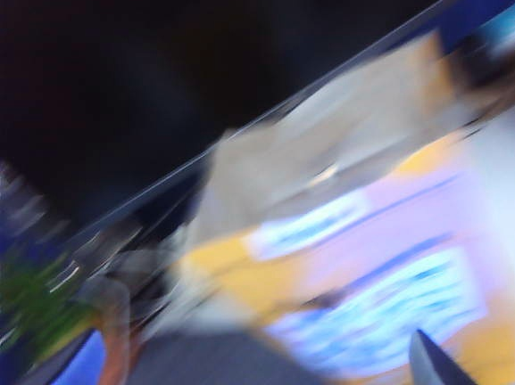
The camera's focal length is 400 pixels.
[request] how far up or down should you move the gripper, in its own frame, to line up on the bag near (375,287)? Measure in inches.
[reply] 3.6 inches down.
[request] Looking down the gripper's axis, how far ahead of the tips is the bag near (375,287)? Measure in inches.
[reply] 4.2 inches.
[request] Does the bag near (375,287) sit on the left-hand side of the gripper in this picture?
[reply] No.
